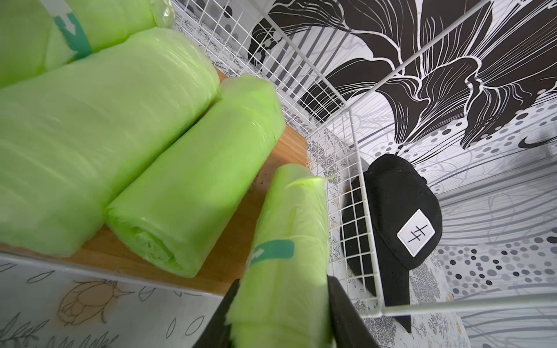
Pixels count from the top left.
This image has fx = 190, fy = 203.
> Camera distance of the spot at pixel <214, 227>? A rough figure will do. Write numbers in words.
Four inches.
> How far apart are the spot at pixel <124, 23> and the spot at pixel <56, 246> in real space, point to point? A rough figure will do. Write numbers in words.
Four inches.
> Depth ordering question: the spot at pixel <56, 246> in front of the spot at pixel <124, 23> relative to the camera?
Yes.
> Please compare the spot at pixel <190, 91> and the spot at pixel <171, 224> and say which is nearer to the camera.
The spot at pixel <171, 224>.
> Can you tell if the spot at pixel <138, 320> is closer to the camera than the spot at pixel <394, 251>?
Yes.
